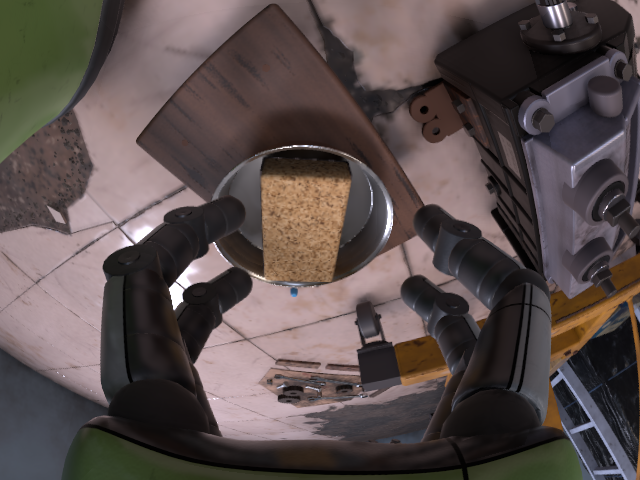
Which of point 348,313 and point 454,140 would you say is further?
point 348,313

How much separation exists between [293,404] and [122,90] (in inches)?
46.50

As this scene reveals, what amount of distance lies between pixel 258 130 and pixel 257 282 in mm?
353

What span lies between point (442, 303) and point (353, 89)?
0.893ft

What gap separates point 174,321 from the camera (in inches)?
2.48

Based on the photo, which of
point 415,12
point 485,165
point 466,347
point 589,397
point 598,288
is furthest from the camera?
point 589,397

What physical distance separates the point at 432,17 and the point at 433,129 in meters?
0.141

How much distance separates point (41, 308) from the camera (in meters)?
0.580

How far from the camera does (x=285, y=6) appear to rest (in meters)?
0.237

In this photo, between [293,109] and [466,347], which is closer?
[466,347]

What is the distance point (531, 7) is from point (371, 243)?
0.336 metres

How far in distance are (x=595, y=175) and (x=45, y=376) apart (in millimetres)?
2085

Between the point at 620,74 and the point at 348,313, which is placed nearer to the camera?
the point at 620,74

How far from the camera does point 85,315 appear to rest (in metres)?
0.598

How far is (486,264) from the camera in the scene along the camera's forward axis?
0.083 m

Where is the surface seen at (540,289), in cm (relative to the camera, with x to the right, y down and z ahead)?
(5.9, 1.3, 6.6)

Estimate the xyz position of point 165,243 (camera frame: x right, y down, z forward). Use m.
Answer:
(-0.048, 0.001, 0.086)

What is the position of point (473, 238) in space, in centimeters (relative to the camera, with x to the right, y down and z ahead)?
(5.2, -0.1, 9.5)

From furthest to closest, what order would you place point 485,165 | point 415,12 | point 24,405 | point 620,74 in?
point 24,405
point 485,165
point 415,12
point 620,74

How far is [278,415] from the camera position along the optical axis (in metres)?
1.248

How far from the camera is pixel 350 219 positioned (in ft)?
0.906

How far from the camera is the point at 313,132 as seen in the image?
22.7 cm

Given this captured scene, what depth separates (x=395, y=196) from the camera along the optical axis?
0.276m
